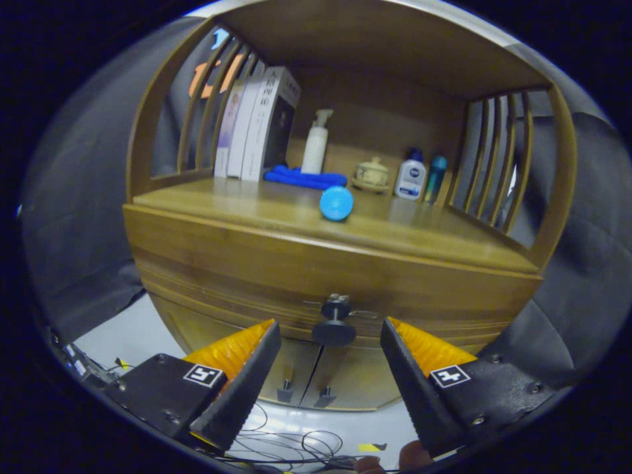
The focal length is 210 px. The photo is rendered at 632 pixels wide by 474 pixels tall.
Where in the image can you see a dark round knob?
[334, 330]

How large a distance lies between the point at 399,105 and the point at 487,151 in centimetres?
25.5

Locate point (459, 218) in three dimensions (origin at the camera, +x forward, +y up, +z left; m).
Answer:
(0.361, 0.044, -0.291)

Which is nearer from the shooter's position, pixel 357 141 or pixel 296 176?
pixel 296 176

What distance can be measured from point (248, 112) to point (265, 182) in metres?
0.167

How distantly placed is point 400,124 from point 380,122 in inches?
2.03

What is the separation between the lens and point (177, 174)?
0.266 m

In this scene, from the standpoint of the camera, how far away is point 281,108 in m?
0.336

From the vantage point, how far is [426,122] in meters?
0.413

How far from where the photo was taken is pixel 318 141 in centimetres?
43.1

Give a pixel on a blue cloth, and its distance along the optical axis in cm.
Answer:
(302,178), 38.7 cm

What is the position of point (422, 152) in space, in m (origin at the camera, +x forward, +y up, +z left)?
(0.451, 0.252, -0.268)

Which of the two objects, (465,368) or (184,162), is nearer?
(465,368)

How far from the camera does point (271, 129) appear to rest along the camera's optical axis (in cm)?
34.4

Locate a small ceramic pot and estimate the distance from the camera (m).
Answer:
[372,174], 0.428 m

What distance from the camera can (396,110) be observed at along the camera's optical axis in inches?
16.34

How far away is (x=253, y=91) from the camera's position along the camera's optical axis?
0.970 ft

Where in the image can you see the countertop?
(249,210)

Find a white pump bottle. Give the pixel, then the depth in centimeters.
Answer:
[316,142], 43.2 centimeters

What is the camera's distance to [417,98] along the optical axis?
386mm

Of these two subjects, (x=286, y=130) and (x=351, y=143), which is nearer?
(x=286, y=130)

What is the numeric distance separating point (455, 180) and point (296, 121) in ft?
1.457
